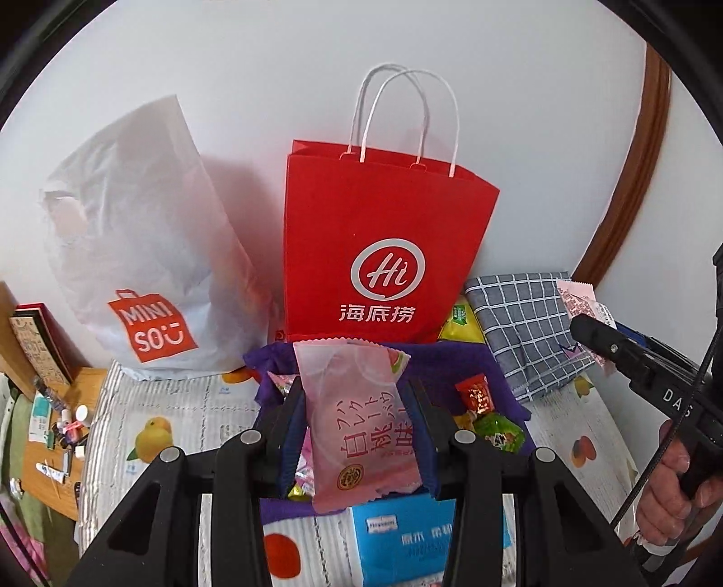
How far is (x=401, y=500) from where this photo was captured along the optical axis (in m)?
0.207

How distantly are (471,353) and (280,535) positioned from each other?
1.179 ft

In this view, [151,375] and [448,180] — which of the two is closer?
[448,180]

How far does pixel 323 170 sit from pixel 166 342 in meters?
0.242

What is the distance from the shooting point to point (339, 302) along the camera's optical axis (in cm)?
32.5

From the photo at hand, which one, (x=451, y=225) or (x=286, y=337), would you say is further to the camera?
(x=286, y=337)

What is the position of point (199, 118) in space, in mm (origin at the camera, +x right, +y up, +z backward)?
(-181, 225, -223)

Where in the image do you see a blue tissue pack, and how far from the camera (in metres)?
(407, 538), 0.178 metres

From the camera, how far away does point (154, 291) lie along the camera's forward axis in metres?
0.208

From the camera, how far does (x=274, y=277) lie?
401mm

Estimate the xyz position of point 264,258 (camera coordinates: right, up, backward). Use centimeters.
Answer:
(-13.3, 7.9, -38.0)

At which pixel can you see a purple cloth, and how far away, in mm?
(452, 361), 402 mm

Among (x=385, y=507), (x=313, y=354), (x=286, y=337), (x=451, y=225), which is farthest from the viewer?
(x=286, y=337)

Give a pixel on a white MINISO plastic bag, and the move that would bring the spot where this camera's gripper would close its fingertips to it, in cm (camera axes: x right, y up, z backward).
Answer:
(136, 253), offset (-18.1, 8.4, -4.1)

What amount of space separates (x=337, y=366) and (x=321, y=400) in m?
0.017

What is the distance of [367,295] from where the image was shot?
323 millimetres

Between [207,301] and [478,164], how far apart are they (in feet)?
1.286

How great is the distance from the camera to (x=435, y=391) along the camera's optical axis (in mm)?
370

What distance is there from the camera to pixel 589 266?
19.73 inches

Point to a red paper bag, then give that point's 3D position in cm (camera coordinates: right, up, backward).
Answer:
[380, 244], at (2.4, 7.1, -27.7)

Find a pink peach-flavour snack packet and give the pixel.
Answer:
(362,425)

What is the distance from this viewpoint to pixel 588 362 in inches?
17.15
